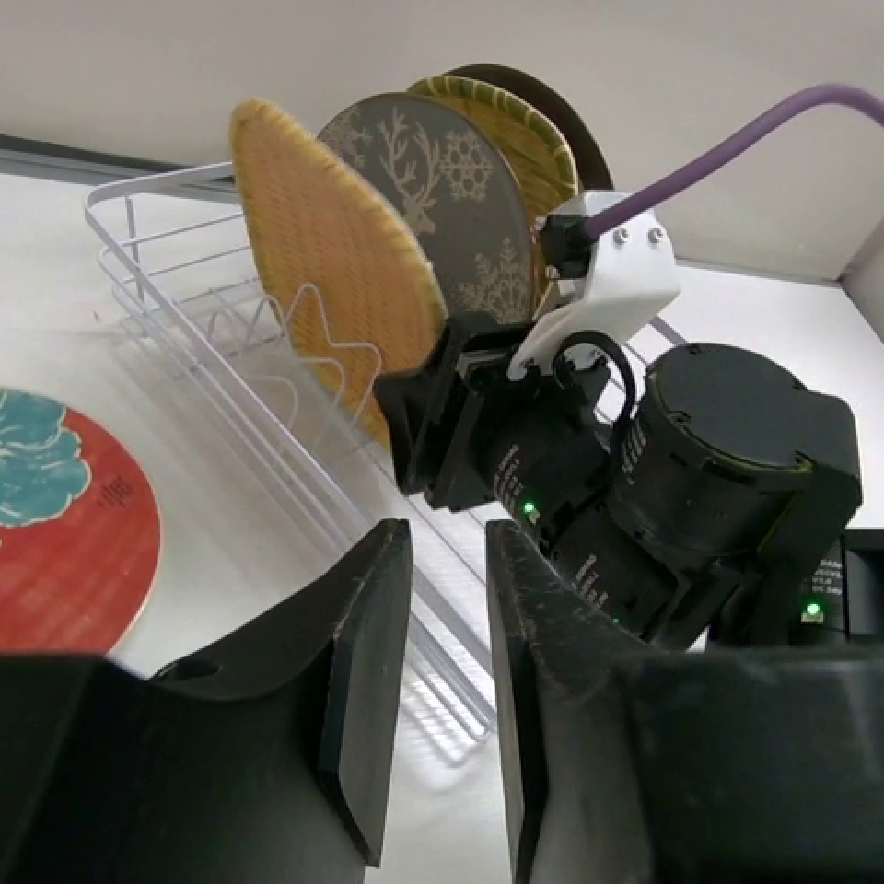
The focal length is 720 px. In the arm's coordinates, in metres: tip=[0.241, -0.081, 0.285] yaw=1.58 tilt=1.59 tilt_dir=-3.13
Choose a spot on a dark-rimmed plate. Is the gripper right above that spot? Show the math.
Dark-rimmed plate: at (558, 109)
Where the gripper would land: (277, 838)
Gap right in the image ≈ 0.082 m
Gap up in the image ≈ 0.365 m
Image right, in the arm's axes = (cos(yaw), sin(yaw)) = (cos(1.58), sin(1.58)) = (-0.009, 1.000)
Image up, in the arm's axes = (-sin(yaw), cos(yaw)) = (-1.000, -0.009)
Move = gap right × image right + gap up × image up = 0.082 × (-0.009, 1.000) + 0.365 × (-1.000, -0.009) = (-0.366, 0.079) m
Goal = tip + move = (0.241, -0.081) + (-0.366, 0.079) = (-0.125, -0.002) m
Distance to move = √((-0.366)² + 0.079²) = 0.374 m
Lined up (within 0.02 m)? 0.374 ≥ 0.02, so no
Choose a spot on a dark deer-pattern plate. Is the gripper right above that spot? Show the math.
Dark deer-pattern plate: at (433, 205)
Where the gripper would land: (277, 838)
Gap right in the image ≈ 0.021 m
Gap up in the image ≈ 0.319 m
Image right, in the arm's axes = (cos(yaw), sin(yaw)) = (cos(1.58), sin(1.58)) = (-0.009, 1.000)
Image up, in the arm's axes = (-sin(yaw), cos(yaw)) = (-1.000, -0.009)
Move = gap right × image right + gap up × image up = 0.021 × (-0.009, 1.000) + 0.319 × (-1.000, -0.009) = (-0.319, 0.018) m
Goal = tip + move = (0.241, -0.081) + (-0.319, 0.018) = (-0.078, -0.063) m
Distance to move = √((-0.319)² + 0.018²) = 0.320 m
Lined up (within 0.02 m)? 0.320 ≥ 0.02, so no
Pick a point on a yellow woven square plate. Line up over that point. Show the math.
Yellow woven square plate: at (514, 139)
Where the gripper would land: (277, 838)
Gap right in the image ≈ 0.060 m
Gap up in the image ≈ 0.351 m
Image right, in the arm's axes = (cos(yaw), sin(yaw)) = (cos(1.58), sin(1.58)) = (-0.009, 1.000)
Image up, in the arm's axes = (-sin(yaw), cos(yaw)) = (-1.000, -0.009)
Move = gap right × image right + gap up × image up = 0.060 × (-0.009, 1.000) + 0.351 × (-1.000, -0.009) = (-0.352, 0.057) m
Goal = tip + move = (0.241, -0.081) + (-0.352, 0.057) = (-0.111, -0.024) m
Distance to move = √((-0.352)² + 0.057²) = 0.357 m
Lined up to begin with (within 0.02 m)? 0.357 ≥ 0.02, so no
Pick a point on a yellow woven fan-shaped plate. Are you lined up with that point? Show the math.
Yellow woven fan-shaped plate: at (330, 258)
Where the gripper would land: (277, 838)
Gap right in the image ≈ -0.033 m, ignoring height (the point only appears right of the landing spot because of the viewpoint)
Gap up in the image ≈ 0.259 m
Image right, in the arm's axes = (cos(yaw), sin(yaw)) = (cos(1.58), sin(1.58)) = (-0.009, 1.000)
Image up, in the arm's axes = (-sin(yaw), cos(yaw)) = (-1.000, -0.009)
Move = gap right × image right + gap up × image up = -0.033 × (-0.009, 1.000) + 0.259 × (-1.000, -0.009) = (-0.259, -0.035) m
Goal = tip + move = (0.241, -0.081) + (-0.259, -0.035) = (-0.018, -0.116) m
Distance to move = √((-0.259)² + (-0.035)²) = 0.261 m
Lined up (within 0.02 m)? 0.261 ≥ 0.02, so no
